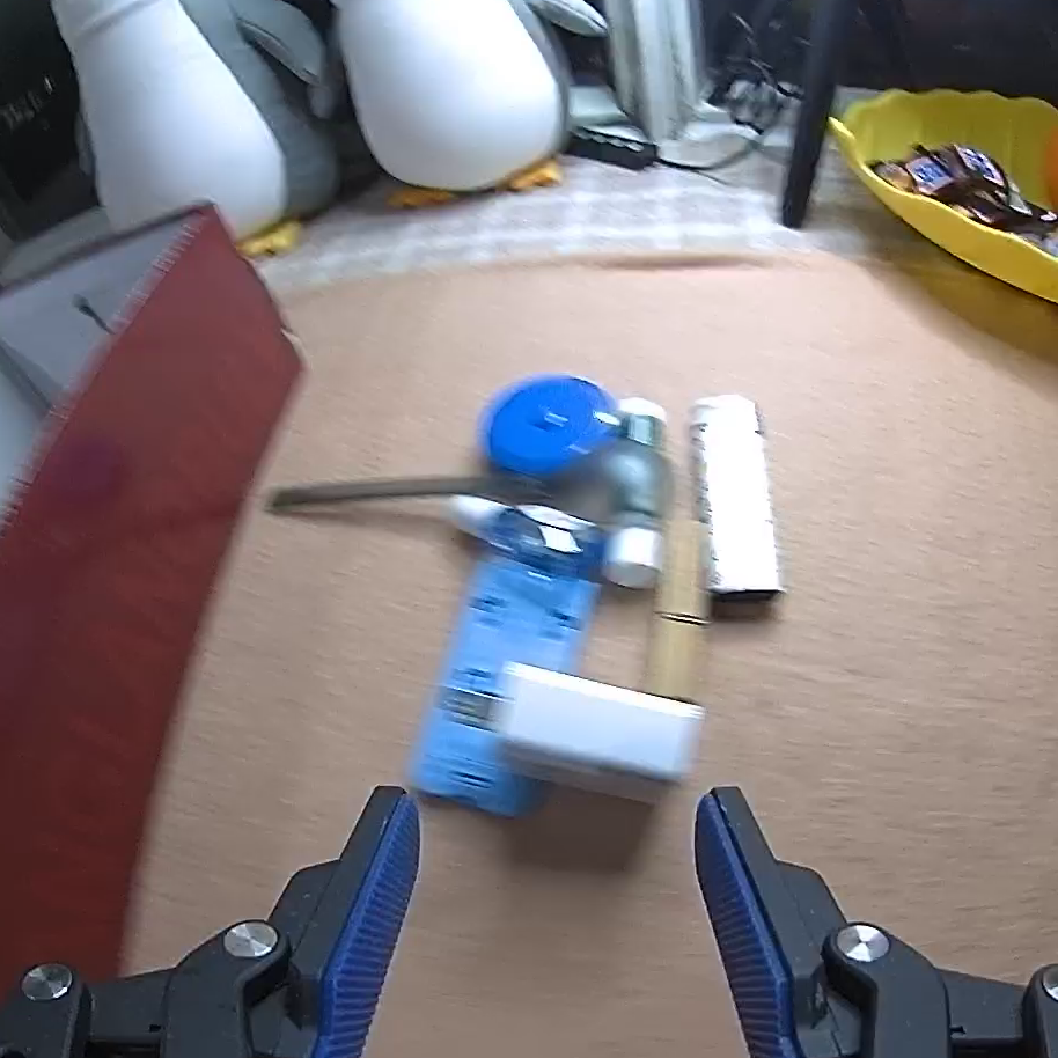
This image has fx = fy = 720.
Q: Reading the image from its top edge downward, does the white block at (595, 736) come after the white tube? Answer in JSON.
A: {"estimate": "yes"}
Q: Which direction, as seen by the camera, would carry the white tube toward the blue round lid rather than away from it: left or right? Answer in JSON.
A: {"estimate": "left"}
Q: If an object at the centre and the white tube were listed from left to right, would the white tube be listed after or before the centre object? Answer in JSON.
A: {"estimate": "after"}
